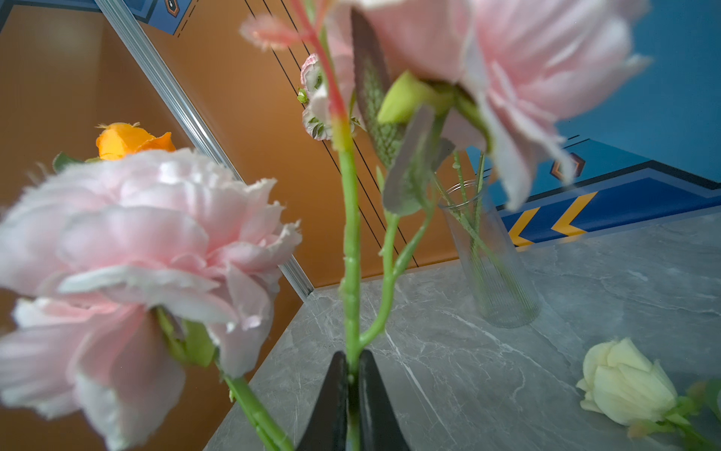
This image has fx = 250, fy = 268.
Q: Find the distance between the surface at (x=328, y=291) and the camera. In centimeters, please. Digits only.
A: 77
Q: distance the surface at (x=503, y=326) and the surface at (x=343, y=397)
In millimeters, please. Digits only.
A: 400
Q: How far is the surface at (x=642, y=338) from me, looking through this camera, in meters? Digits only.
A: 0.28
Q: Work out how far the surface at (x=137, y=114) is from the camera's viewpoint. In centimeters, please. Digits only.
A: 64
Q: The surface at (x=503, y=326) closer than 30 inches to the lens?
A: Yes.
